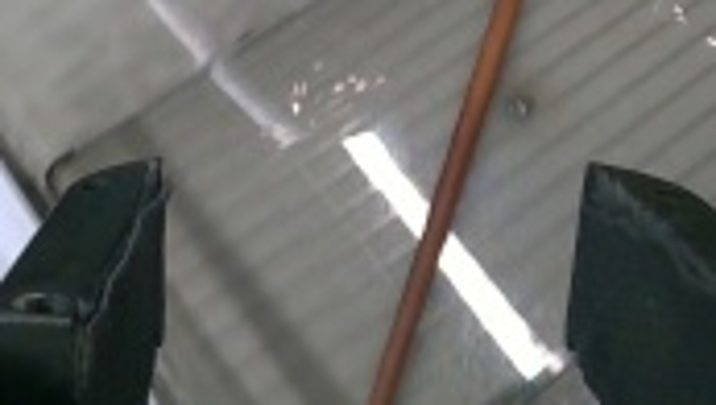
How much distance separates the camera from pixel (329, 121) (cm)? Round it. 27
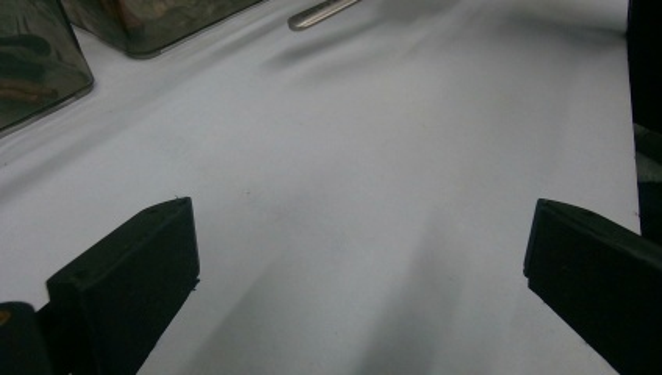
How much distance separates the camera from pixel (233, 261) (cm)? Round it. 13
